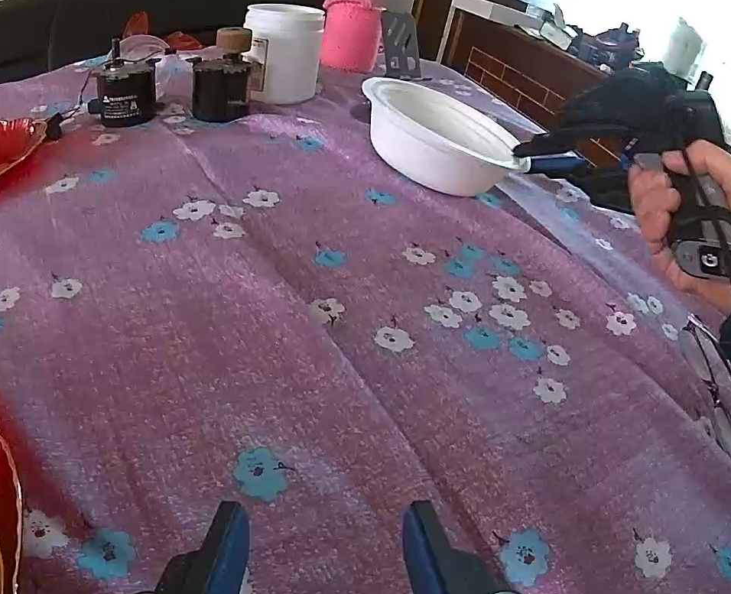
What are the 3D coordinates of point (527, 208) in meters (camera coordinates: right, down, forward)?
(0.145, -0.084, 0.404)

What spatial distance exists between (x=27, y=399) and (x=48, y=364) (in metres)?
0.023

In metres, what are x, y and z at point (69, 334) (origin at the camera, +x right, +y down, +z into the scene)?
(-0.149, 0.013, 0.203)

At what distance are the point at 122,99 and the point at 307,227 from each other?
24.9 cm

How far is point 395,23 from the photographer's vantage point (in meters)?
0.439

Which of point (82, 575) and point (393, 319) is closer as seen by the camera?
point (82, 575)

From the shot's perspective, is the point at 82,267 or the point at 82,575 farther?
the point at 82,267

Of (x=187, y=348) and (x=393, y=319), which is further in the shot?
(x=393, y=319)

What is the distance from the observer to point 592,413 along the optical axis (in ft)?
0.789

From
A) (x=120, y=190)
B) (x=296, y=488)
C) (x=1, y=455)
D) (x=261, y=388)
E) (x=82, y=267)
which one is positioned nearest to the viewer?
(x=1, y=455)

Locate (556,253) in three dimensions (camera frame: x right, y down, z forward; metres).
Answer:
(0.149, -0.039, 0.347)

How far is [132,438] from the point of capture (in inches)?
6.74

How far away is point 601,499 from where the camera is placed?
19.8 centimetres

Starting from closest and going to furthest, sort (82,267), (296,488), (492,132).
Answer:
(296,488) < (82,267) < (492,132)

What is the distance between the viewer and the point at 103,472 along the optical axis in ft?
0.514

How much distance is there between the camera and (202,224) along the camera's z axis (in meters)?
0.286

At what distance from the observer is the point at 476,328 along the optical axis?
269mm

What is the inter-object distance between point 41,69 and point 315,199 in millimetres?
1311

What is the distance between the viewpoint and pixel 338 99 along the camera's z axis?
51.6 cm

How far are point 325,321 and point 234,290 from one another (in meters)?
0.052

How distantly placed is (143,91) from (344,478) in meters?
0.401

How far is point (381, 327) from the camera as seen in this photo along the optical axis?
0.251m

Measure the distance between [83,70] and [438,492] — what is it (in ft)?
2.186
